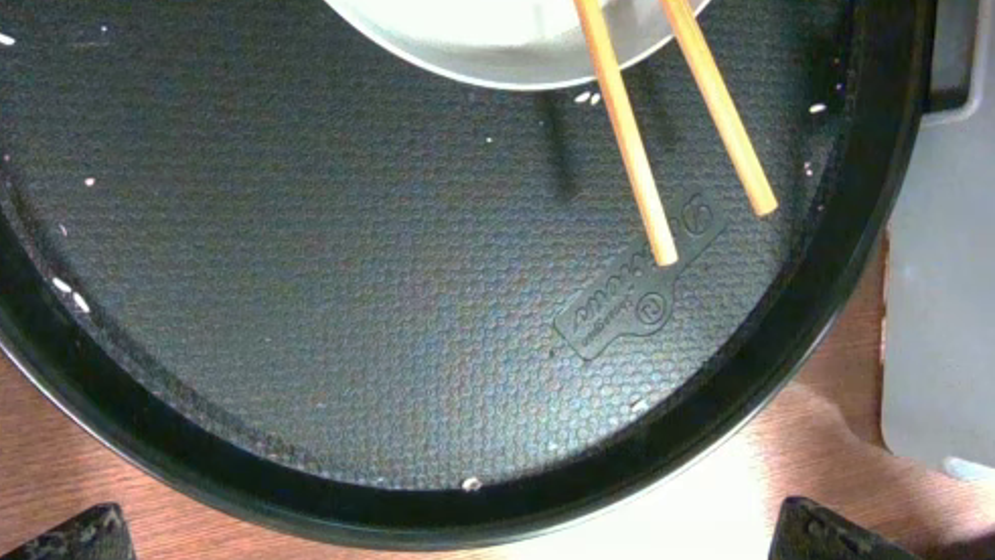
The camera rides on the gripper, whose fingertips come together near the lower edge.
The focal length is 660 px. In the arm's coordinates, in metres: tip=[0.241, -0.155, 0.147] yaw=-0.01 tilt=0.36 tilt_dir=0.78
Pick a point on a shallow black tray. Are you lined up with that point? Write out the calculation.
Shallow black tray: pixel (363, 329)
Going straight down, the gripper lands at: (346, 314)
Offset right in the image ≈ 0.006 m
Offset up in the image ≈ -0.006 m
Image right, in the arm's axes = (cos(yaw), sin(yaw)) = (cos(-0.01), sin(-0.01)) = (1.000, -0.010)
Image up, in the arm's axes = (-sin(yaw), cos(yaw)) = (0.010, 1.000)
Move = offset right * image right + offset up * image up = 0.006 * (1.000, -0.010) + (-0.006) * (0.010, 1.000) = (0.006, -0.006) m
Target = tip + move = (0.241, -0.155) + (0.006, -0.006) = (0.247, -0.161) m
Distance to move = sqrt(0.006^2 + (-0.006)^2) = 0.008 m
Lined up (within 0.02 m)? 0.008 < 0.02, so yes
